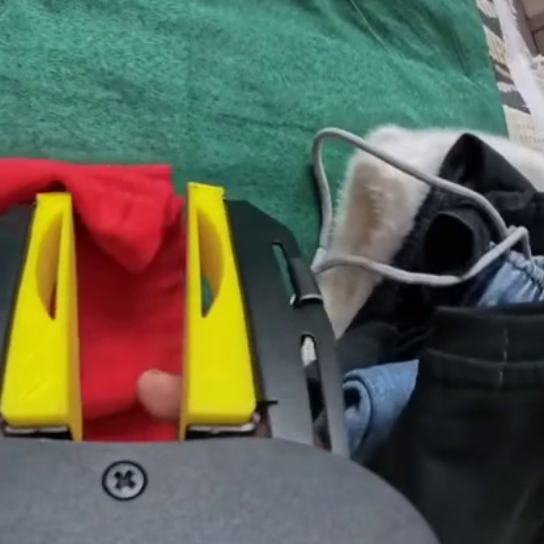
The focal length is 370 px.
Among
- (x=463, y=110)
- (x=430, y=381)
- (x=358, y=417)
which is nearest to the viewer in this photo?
(x=430, y=381)

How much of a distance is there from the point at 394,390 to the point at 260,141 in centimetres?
18.3

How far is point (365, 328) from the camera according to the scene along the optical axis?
266 millimetres

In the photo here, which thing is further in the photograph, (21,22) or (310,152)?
(310,152)

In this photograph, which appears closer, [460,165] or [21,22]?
[21,22]

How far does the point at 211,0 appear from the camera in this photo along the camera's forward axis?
22.9 centimetres

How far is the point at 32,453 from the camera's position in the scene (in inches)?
1.81

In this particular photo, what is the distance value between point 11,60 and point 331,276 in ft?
0.88

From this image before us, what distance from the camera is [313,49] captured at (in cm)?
27.7

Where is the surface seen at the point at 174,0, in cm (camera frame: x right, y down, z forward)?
(-5.8, -19.4, 21.5)

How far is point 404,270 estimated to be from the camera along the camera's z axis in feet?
0.83

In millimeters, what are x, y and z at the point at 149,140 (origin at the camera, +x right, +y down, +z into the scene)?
(-76, -84, 218)

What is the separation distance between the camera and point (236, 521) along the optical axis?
50 mm

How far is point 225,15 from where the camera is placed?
236 millimetres

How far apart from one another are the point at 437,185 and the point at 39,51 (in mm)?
269

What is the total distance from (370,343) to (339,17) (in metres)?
0.27

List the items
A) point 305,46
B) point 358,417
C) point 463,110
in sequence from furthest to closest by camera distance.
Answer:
1. point 463,110
2. point 305,46
3. point 358,417

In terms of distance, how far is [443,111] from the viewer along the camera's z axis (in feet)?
1.22

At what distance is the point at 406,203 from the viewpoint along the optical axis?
0.774 feet

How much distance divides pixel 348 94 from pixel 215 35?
12.6 cm

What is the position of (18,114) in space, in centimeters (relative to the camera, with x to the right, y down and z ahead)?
(-14.9, -9.5, 17.3)

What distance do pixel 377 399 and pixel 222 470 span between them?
168 mm
